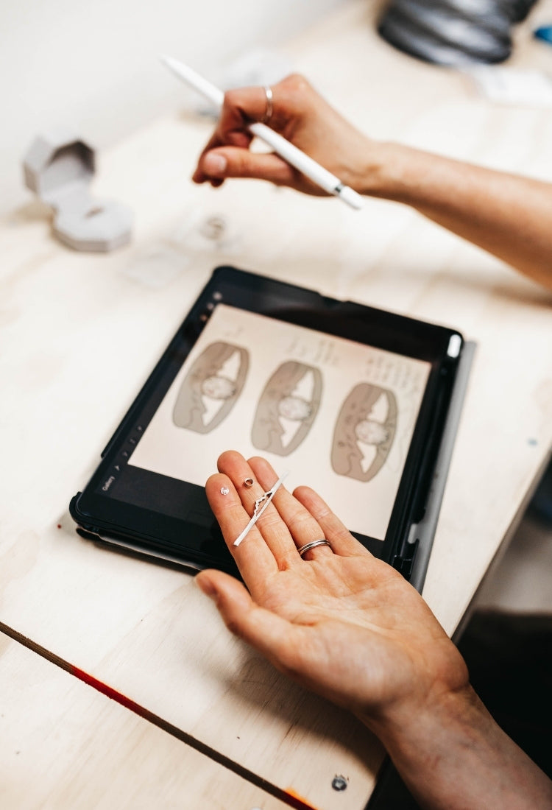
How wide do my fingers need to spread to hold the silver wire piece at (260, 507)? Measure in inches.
0.2
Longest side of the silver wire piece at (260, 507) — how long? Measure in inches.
1.9
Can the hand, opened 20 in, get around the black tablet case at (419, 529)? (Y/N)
Y.
